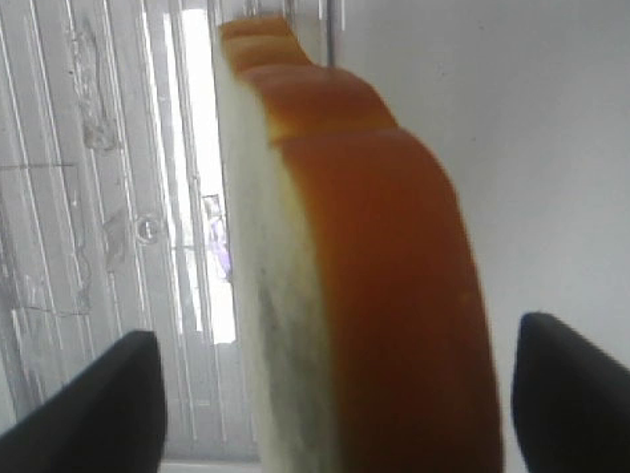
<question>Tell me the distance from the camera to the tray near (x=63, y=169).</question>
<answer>roughly 8 inches</answer>
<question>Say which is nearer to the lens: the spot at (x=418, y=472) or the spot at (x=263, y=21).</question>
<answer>the spot at (x=418, y=472)</answer>
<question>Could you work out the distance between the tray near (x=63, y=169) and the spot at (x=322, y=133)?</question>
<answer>roughly 6 inches</answer>
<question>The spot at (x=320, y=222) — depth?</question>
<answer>roughly 3 inches</answer>
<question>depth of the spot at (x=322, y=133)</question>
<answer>roughly 4 inches</answer>
